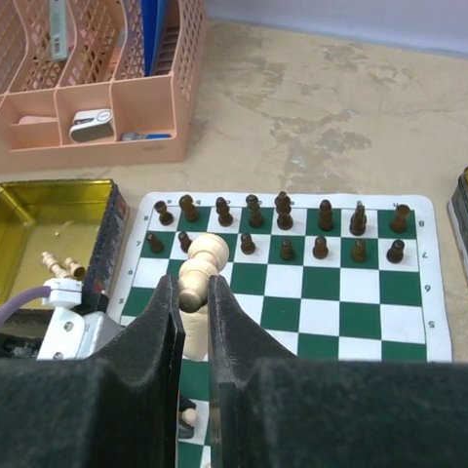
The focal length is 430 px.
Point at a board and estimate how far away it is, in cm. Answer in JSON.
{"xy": [347, 311], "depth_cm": 40.5}
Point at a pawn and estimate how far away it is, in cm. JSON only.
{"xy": [247, 243], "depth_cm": 45.2}
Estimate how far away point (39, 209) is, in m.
0.56
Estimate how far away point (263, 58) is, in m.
0.64
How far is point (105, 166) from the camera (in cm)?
58.4
